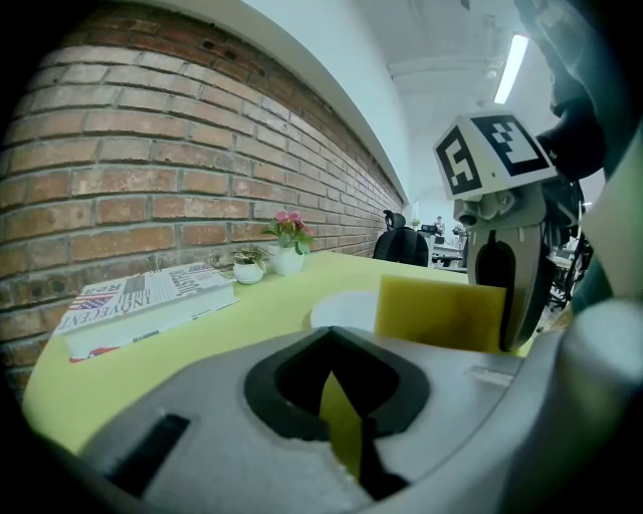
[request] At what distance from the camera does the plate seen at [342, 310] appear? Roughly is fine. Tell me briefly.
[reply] 20 cm from the camera.
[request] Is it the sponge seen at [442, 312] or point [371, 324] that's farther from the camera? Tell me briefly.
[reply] Looks like point [371, 324].
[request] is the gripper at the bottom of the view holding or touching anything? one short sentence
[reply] It doesn't appear to be holding anything.
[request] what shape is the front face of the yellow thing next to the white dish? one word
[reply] Rectangular
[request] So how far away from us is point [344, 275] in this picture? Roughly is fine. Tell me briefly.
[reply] Depth: 37 cm.
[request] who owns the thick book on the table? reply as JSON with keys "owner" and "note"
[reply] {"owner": null, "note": "can't tell from the photo"}
